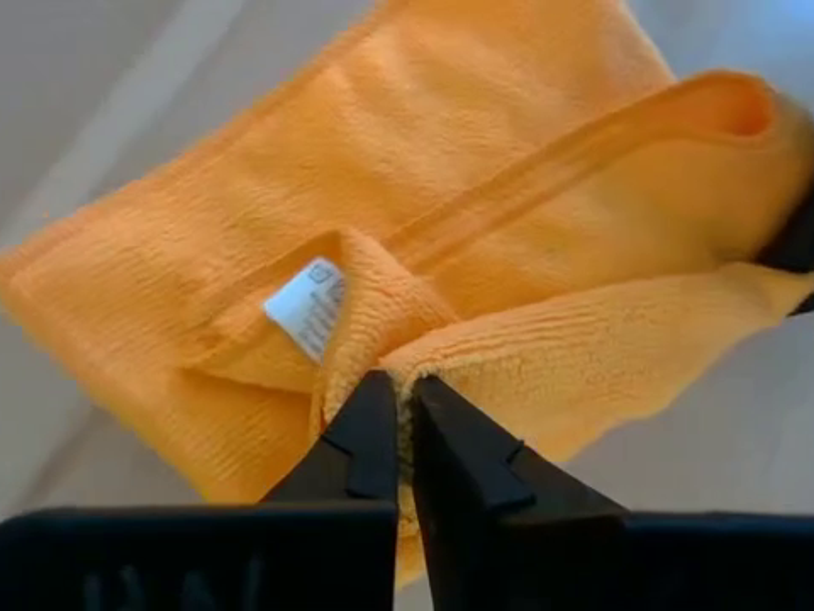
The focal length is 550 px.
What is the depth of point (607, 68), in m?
0.173
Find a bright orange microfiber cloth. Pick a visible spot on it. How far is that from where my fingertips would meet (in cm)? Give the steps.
Where the fingertips would meet: pixel (403, 407), depth: about 11.0 cm
Bright orange microfiber cloth: pixel (538, 235), depth: about 15.6 cm
Forward = object depth - fingertip depth = 15.6 - 11.0 = 4.6 cm
Right of the fingertips: about 4.3 cm
Down from the fingertips: about -4.1 cm
Distance = sqrt(forward^2 + right^2 + down^2) = sqrt(4.6^2 + 4.3^2 + (-4.1)^2) = 7.5 cm
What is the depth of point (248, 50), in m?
0.159
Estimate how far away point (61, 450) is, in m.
0.141
